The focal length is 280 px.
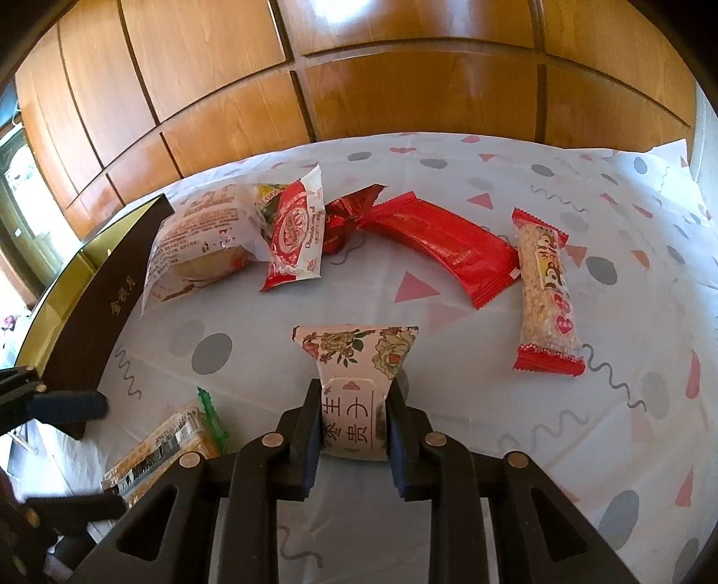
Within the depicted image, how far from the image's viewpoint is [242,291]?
0.186 m

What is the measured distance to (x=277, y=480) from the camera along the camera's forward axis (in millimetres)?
65

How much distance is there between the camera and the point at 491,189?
0.221m

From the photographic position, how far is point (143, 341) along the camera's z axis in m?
0.173

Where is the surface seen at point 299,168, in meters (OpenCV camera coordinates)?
(-0.071, -0.189, 0.322)

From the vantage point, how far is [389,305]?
15.6 cm

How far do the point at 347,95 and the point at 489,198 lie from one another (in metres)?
0.307

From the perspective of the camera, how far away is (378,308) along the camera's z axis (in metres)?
0.155

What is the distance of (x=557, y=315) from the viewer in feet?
0.337

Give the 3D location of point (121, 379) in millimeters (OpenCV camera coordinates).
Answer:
(-177, 50, 151)

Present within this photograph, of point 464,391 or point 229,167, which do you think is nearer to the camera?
point 464,391

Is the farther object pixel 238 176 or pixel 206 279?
pixel 238 176

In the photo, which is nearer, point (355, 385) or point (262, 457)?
point (262, 457)

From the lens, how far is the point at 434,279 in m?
0.162

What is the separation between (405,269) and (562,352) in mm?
107

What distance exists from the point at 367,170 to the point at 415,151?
0.077m

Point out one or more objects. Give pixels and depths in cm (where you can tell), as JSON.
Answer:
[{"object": "rice bar", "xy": [545, 292], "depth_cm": 11.1}, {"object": "dark box", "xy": [103, 306]}, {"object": "long red pack", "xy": [444, 243], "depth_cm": 16.4}, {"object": "red-and-white packet", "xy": [296, 234], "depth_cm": 17.3}, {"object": "floral-print packet", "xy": [355, 355], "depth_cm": 10.2}, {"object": "white-wrapped bun", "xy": [202, 238], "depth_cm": 15.5}]
